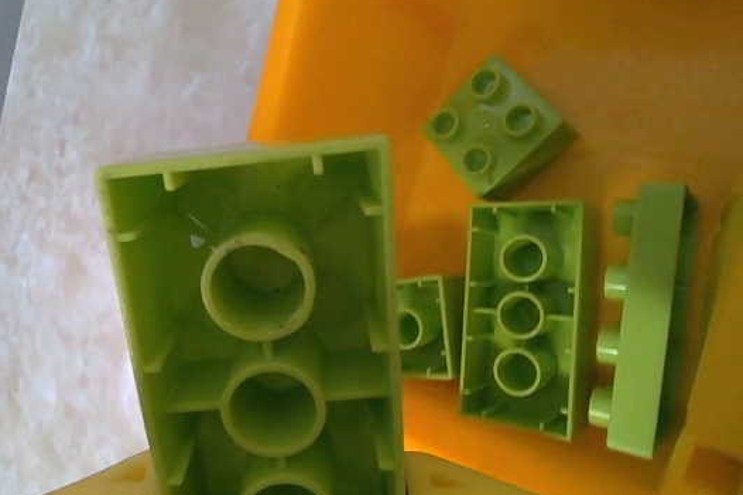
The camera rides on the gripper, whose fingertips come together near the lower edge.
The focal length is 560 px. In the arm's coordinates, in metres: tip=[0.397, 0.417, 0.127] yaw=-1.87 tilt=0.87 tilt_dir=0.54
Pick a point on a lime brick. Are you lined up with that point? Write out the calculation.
Lime brick: at (263, 392)
Where the gripper would land, going straight down: (294, 480)
Error right in the image ~ 0.005 m, after correcting for the viewing angle (in raw pixels, the point is left of the landing spot)
Error up in the image ~ 0.016 m
Image right, in the arm's axes = (cos(yaw), sin(yaw)) = (cos(-1.87), sin(-1.87)) = (-0.295, -0.956)
Image up, in the arm's axes = (-sin(yaw), cos(yaw)) = (0.956, -0.295)
Move = error right * image right + error up * image up = 0.005 * (-0.295, -0.956) + 0.016 * (0.956, -0.295) = (0.014, -0.009) m
Goal = tip + move = (0.397, 0.417) + (0.014, -0.009) = (0.411, 0.408) m
Length of the move = sqrt(0.014**2 + (-0.009)**2) = 0.017 m
Lined up (within 0.02 m)? 0.017 < 0.02, so yes
